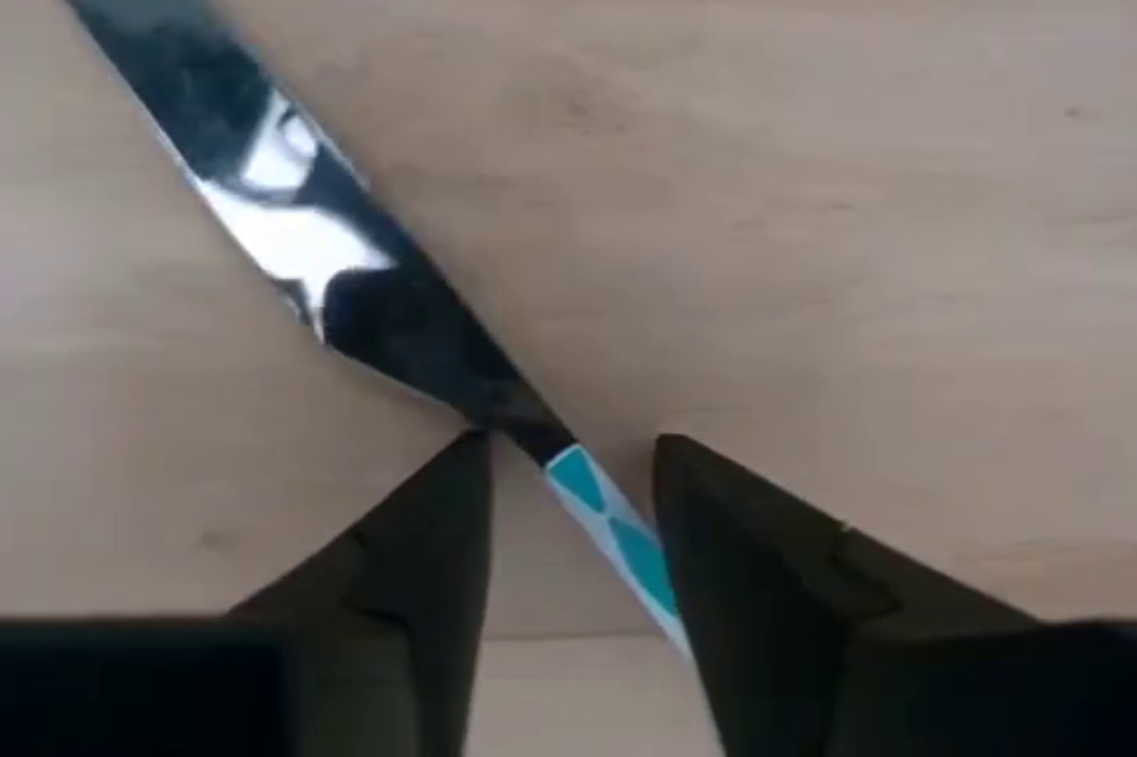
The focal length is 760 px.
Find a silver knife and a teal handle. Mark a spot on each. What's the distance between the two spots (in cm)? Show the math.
Silver knife: pixel (263, 167), depth: about 9.2 cm
Teal handle: pixel (598, 507), depth: about 10.4 cm
Difference across the image: about 6.1 cm
Depth difference = 10.4 - 9.2 = 1.2 cm
Straight-line distance = sqrt(difference across the image^2 + depth difference^2) = sqrt(6.1^2 + 1.2^2) = 6.2 cm
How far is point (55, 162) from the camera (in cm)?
9.1
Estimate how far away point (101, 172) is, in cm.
9.1
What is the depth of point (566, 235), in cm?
9.9
